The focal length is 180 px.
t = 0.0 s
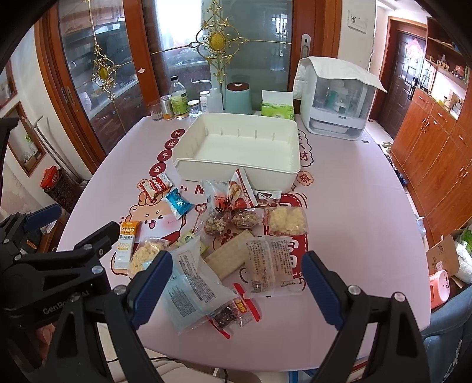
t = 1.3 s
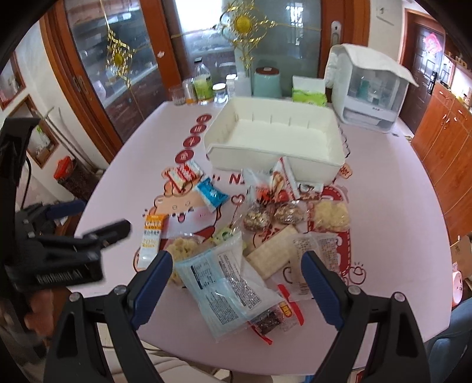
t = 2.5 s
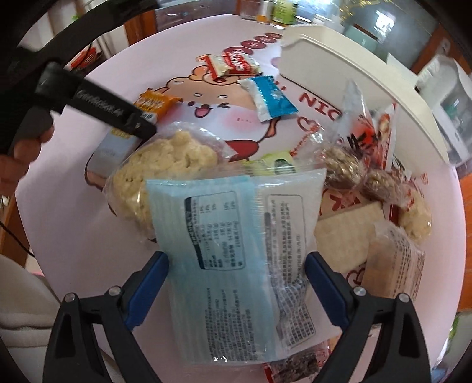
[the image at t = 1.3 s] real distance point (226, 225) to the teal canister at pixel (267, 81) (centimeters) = 51.6
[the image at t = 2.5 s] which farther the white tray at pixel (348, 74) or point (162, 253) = white tray at pixel (348, 74)
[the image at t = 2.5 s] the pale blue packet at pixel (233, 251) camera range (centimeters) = 9.3
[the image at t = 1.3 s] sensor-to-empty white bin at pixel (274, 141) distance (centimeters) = 47.3
